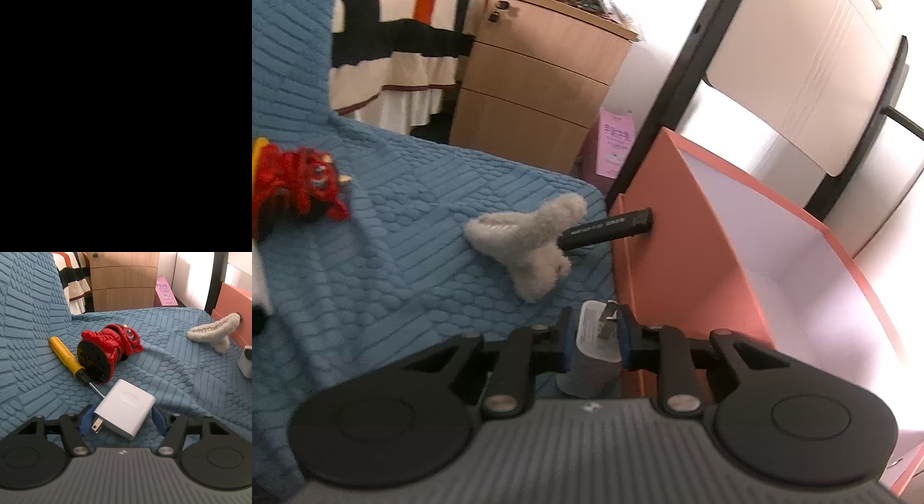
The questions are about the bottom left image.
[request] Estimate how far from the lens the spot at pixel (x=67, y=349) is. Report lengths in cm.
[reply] 23.0 cm
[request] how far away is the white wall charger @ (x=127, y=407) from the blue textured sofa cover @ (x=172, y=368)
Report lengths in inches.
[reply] 5.4 in
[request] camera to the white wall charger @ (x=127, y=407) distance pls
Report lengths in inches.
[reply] 5.3 in
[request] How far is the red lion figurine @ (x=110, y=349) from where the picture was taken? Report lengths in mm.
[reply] 184 mm
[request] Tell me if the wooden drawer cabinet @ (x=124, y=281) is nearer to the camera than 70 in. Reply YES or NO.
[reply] YES
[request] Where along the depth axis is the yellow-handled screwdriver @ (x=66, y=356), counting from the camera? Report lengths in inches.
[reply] 8.7 in
